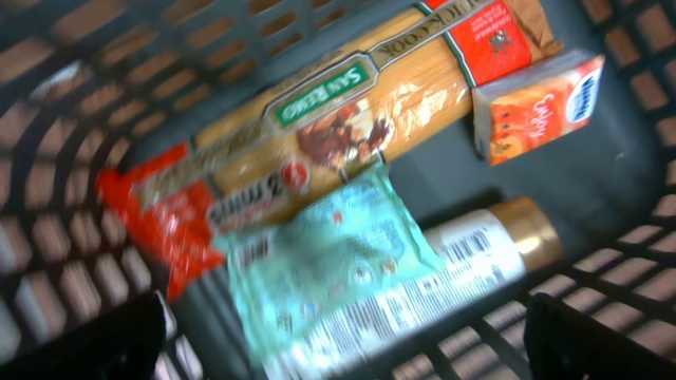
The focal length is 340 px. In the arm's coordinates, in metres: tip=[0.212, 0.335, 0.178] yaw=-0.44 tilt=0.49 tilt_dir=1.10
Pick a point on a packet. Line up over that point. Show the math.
Packet: pixel (311, 264)
Where the gripper would land: (335, 253)
Error right in the image ≈ -0.014 m
Error up in the image ≈ -0.007 m
Image right, in the arm's axes = (cos(yaw), sin(yaw)) = (cos(-0.44), sin(-0.44)) = (0.905, -0.426)
Image up, in the arm's axes = (-sin(yaw), cos(yaw)) = (0.426, 0.905)
Move = error right * image right + error up * image up = -0.014 * (0.905, -0.426) + (-0.007) * (0.426, 0.905) = (-0.016, 0.000) m
New position = tip + move = (0.212, 0.335) + (-0.016, 0.000) = (0.196, 0.335) m
Length of the move = sqrt((-0.016)^2 + 0.000^2) = 0.016 m
Lined up to begin with (within 0.02 m)? 0.016 < 0.02, so yes
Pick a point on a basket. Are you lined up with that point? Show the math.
Basket: pixel (174, 58)
Where the gripper would land: (335, 253)
Error right in the image ≈ -0.087 m
Error up in the image ≈ 0.107 m
Image right, in the arm's axes = (cos(yaw), sin(yaw)) = (cos(-0.44), sin(-0.44)) = (0.905, -0.426)
Image up, in the arm's axes = (-sin(yaw), cos(yaw)) = (0.426, 0.905)
Move = error right * image right + error up * image up = -0.087 * (0.905, -0.426) + 0.107 * (0.426, 0.905) = (-0.033, 0.134) m
New position = tip + move = (0.212, 0.335) + (-0.033, 0.134) = (0.179, 0.469) m
Length of the move = sqrt((-0.033)^2 + 0.134^2) = 0.138 m
Lined up (within 0.02 m)? 0.138 >= 0.02, so no
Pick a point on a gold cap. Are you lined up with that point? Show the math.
Gold cap: pixel (524, 221)
Where the gripper would land: (335, 253)
Error right in the image ≈ 0.119 m
Error up in the image ≈ 0.020 m
Image right, in the arm's axes = (cos(yaw), sin(yaw)) = (cos(-0.44), sin(-0.44)) = (0.905, -0.426)
Image up, in the arm's axes = (-sin(yaw), cos(yaw)) = (0.426, 0.905)
Move = error right * image right + error up * image up = 0.119 * (0.905, -0.426) + 0.020 * (0.426, 0.905) = (0.116, -0.033) m
New position = tip + move = (0.212, 0.335) + (0.116, -0.033) = (0.328, 0.302) m
Length of the move = sqrt(0.116^2 + (-0.033)^2) = 0.121 m
Lined up (within 0.02 m)? 0.121 >= 0.02, so no
